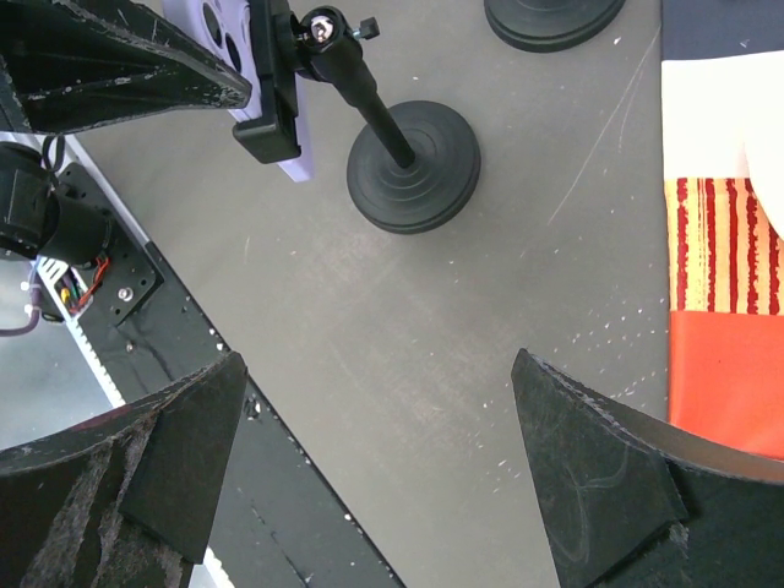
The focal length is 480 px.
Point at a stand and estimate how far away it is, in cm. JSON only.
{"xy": [534, 25], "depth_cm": 37.2}
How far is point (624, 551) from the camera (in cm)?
8.1
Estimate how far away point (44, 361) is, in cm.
49.9
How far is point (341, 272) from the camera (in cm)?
40.7
